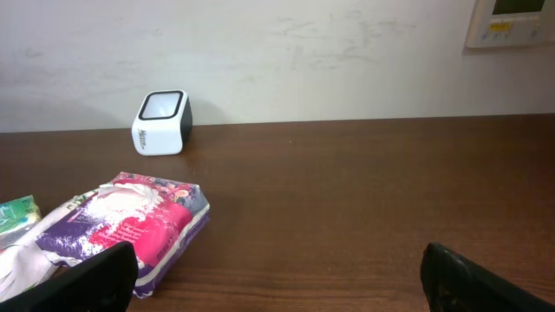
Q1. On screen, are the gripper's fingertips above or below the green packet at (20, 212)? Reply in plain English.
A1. In the shot, the gripper's fingertips are below the green packet at (20, 212).

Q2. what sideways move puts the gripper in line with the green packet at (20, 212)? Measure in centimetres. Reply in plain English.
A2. Taken left-right from the claw, the green packet at (20, 212) is located 29.8 centimetres left.

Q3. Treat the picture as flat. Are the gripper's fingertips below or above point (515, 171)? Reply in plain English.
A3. In the picture, the gripper's fingertips are below point (515, 171).

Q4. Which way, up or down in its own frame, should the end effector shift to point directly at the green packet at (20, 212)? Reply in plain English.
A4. In gripper coordinates, the vertical direction toward the green packet at (20, 212) is down.

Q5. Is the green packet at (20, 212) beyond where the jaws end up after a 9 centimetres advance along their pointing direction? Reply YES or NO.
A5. YES

